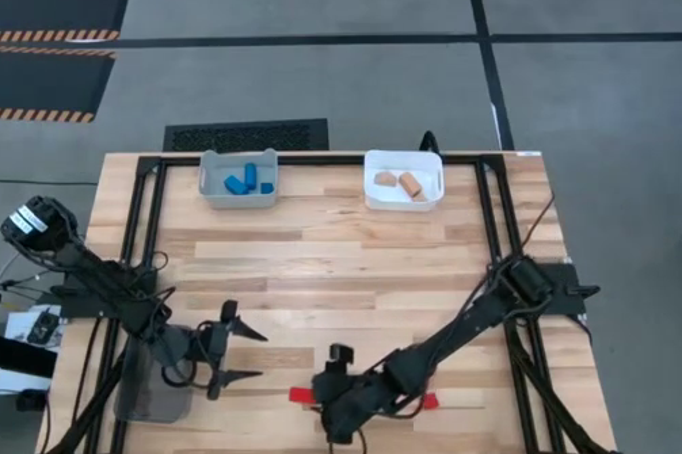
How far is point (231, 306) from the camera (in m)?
0.848
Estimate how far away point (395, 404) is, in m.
0.716
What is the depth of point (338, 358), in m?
0.845
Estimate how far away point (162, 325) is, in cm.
77.7
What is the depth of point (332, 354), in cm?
85.1
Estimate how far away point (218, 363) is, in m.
0.821
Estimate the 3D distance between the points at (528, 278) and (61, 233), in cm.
76.1
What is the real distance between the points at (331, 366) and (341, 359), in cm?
2.7
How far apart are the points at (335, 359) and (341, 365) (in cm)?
2.5
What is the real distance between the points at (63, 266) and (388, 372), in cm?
55.1
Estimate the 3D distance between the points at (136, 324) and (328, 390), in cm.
36.8
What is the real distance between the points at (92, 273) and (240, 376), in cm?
32.4
